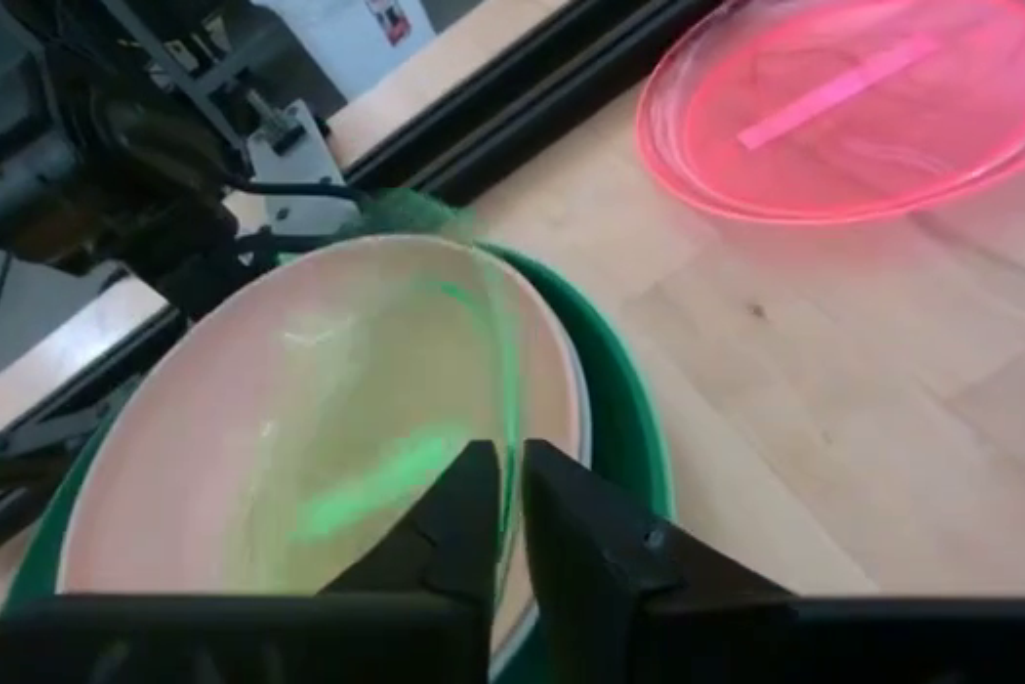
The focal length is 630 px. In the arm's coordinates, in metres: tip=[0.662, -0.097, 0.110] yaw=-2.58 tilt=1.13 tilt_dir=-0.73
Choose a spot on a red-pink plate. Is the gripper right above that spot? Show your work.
Red-pink plate: at (842, 108)
Going straight down, the gripper lands at: (662, 623)
Gap right in the image: about 0.109 m
Gap up in the image: about 0.174 m
Image right, in the arm's axes = (cos(yaw), sin(yaw)) = (cos(-2.58), sin(-2.58)) = (-0.846, -0.533)
Image up, in the arm's axes = (-sin(yaw), cos(yaw)) = (0.533, -0.846)
Move = gap right * image right + gap up * image up = 0.109 * (-0.846, -0.533) + 0.174 * (0.533, -0.846) = (0.001, -0.205) m
New position = tip + move = (0.662, -0.097) + (0.001, -0.205) = (0.663, -0.302) m
Distance to move = sqrt(0.001^2 + (-0.205)^2) = 0.205 m
Lined up (within 0.02 m)? 0.205 >= 0.02, so no
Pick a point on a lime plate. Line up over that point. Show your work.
Lime plate: at (383, 423)
Going straight down, the gripper lands at: (662, 623)
Gap right in the image: about -0.081 m
Gap up in the image: about 0.077 m
Image right, in the arm's axes = (cos(yaw), sin(yaw)) = (cos(-2.58), sin(-2.58)) = (-0.846, -0.533)
Image up, in the arm's axes = (-sin(yaw), cos(yaw)) = (0.533, -0.846)
Move = gap right * image right + gap up * image up = -0.081 * (-0.846, -0.533) + 0.077 * (0.533, -0.846) = (0.110, -0.022) m
New position = tip + move = (0.662, -0.097) + (0.110, -0.022) = (0.772, -0.119) m
Distance to move = sqrt(0.110^2 + (-0.022)^2) = 0.112 m
Lined up already (within 0.02 m)? 0.112 >= 0.02, so no
